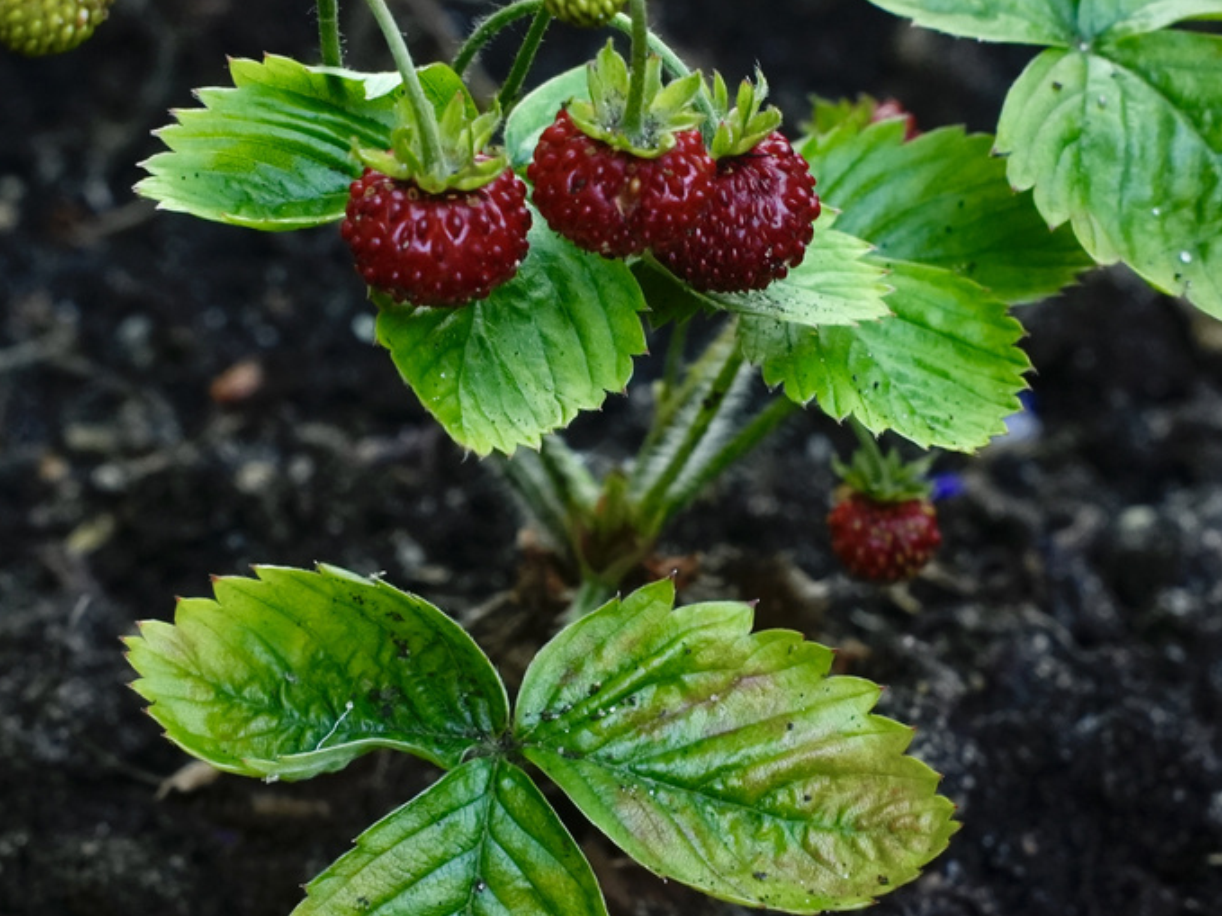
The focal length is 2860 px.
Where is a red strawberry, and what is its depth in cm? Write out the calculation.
Pixel: (436, 236)
Endpoints: (341, 236), (526, 238)
Size in the image = √((526 − 341)² + (238 − 236)²) = 185 px
Physical size ≈ 1.3 cm
Depth = focal length × physical size ÷ size in the image = 2860 × 1.3 ÷ 185 = 20.1 cm
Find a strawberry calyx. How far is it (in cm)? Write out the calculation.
Pixel: (454, 144)
Endpoints: (357, 155), (501, 148)
Size in the image = √((501 − 357)² + (155 − 148)²) = 144 px
Physical size ≈ 1.0 cm
Depth = focal length × physical size ÷ size in the image = 2860 × 1.0 ÷ 144 = 19.9 cm
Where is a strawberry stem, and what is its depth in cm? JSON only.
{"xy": [405, 69], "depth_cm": 20.3}
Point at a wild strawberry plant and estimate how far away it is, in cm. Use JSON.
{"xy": [742, 285], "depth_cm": 21.1}
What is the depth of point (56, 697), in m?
0.28
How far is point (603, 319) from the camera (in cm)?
21.5
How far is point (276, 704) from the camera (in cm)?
22.1
